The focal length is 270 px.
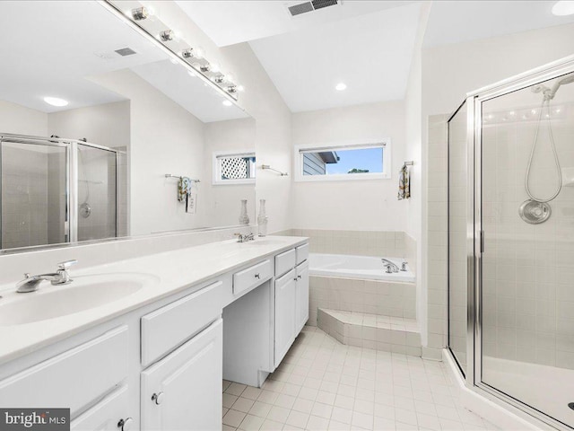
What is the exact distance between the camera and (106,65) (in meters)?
1.22

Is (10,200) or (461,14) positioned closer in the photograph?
(10,200)

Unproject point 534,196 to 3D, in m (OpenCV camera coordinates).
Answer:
(1.66, -0.13, 1.79)

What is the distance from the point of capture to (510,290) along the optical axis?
1.82 m

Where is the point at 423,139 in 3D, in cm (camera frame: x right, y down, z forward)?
(109, -61, 213)

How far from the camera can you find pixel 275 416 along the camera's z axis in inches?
58.1

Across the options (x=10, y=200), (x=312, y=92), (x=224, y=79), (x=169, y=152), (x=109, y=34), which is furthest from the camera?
(x=312, y=92)

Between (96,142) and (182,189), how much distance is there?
61cm

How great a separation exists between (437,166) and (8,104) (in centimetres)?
243

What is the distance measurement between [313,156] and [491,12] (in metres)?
2.42

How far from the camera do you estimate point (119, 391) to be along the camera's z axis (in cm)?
68

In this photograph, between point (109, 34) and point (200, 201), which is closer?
point (109, 34)

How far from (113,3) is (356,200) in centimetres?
301

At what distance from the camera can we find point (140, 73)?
141 centimetres

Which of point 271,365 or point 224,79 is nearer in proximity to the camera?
point 271,365

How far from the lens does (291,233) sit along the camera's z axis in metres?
3.78

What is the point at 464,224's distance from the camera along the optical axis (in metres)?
1.89

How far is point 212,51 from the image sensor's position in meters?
1.98

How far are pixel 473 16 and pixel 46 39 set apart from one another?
2.36 metres

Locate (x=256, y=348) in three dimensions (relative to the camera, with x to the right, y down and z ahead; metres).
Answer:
(-0.20, 0.84, 1.69)

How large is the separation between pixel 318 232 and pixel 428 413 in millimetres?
2415

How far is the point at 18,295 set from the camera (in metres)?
0.77

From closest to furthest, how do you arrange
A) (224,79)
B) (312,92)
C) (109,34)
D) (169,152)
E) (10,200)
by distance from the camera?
(10,200)
(109,34)
(169,152)
(224,79)
(312,92)
